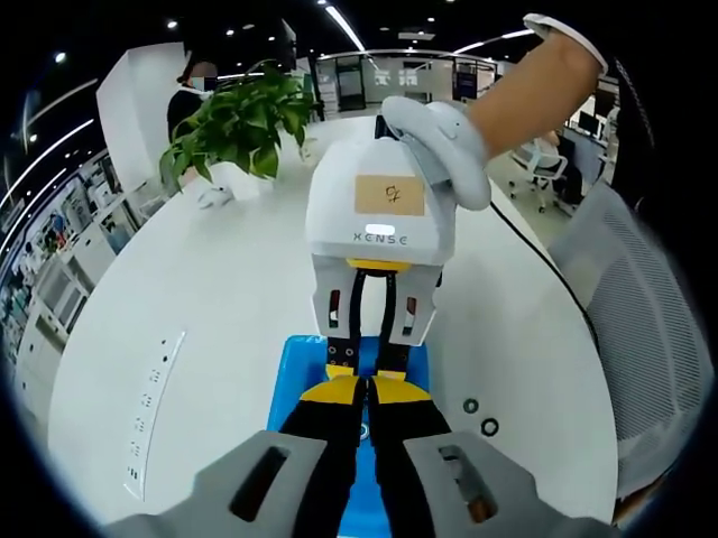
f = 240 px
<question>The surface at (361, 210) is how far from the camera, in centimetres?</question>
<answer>8.7 cm</answer>
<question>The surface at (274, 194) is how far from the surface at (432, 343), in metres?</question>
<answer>0.508 m</answer>
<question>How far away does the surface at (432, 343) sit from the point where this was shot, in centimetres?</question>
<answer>23.8 cm</answer>
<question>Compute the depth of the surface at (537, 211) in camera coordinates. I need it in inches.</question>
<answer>67.2 in</answer>
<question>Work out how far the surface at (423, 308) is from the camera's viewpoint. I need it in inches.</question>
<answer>6.0 in</answer>
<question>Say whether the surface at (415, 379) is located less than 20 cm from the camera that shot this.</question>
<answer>yes</answer>
